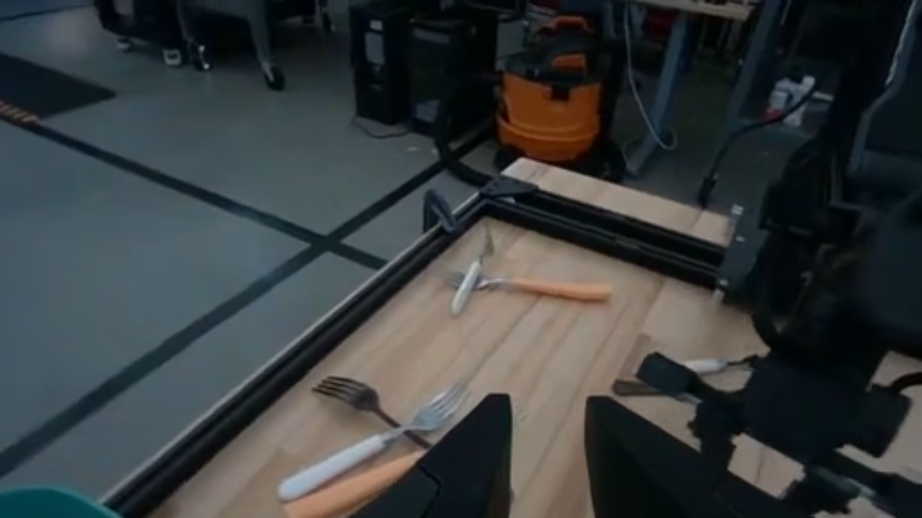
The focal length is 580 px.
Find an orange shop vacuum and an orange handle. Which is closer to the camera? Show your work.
Orange shop vacuum: pixel (561, 77), depth ≈ 253.8 cm
Orange handle: pixel (315, 508), depth ≈ 42.2 cm
Comparison: 42.2 < 253.8
Closer: orange handle
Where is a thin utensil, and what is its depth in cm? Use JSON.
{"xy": [335, 386], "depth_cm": 51.1}
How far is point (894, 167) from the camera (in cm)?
33.9
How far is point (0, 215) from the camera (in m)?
2.210
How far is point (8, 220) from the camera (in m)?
2.182
